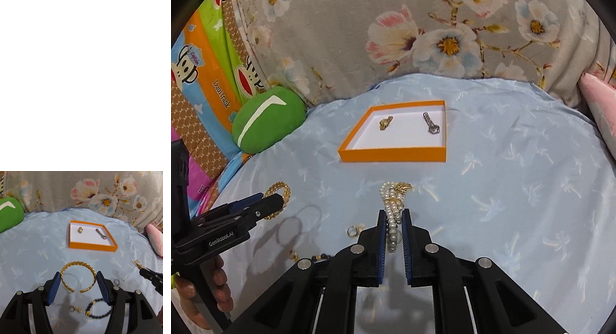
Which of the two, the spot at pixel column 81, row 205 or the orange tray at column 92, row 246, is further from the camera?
The spot at pixel column 81, row 205.

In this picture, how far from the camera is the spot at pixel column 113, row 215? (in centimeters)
57.4 cm.

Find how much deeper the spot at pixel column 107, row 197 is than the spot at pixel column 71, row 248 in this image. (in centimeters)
13.8 cm.

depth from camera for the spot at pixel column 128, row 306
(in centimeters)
16.1 cm.

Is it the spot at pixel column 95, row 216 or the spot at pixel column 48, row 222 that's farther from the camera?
The spot at pixel column 95, row 216.

